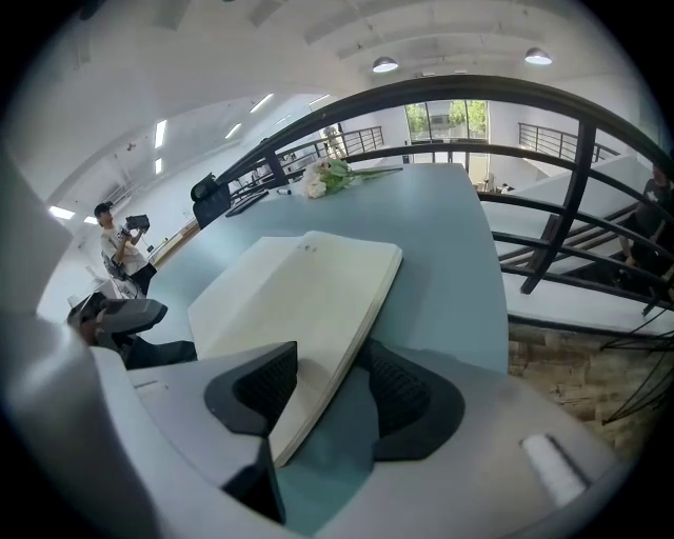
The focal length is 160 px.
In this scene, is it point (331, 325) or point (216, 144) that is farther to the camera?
point (216, 144)

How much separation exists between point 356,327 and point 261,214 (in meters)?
0.487

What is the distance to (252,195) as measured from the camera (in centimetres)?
84.2

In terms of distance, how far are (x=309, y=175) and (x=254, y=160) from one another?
735 millimetres

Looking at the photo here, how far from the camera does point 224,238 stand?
0.433 m

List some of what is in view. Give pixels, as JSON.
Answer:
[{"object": "person", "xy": [117, 248]}]

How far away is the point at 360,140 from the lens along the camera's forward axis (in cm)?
408.5

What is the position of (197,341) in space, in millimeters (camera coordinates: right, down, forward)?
(-170, 94, 146)

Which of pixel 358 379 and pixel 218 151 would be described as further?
pixel 218 151

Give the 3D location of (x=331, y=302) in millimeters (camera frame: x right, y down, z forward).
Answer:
(-4, 32, 131)

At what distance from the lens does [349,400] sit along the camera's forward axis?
0.082 m

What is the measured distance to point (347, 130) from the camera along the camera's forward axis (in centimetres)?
384.2

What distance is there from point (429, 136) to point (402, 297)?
710.8cm

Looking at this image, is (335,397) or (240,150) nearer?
(335,397)

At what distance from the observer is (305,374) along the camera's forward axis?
9.5 centimetres

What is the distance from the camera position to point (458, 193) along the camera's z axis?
22.6 centimetres

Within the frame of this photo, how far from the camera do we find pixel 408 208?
230 millimetres

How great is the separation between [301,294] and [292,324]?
31 millimetres
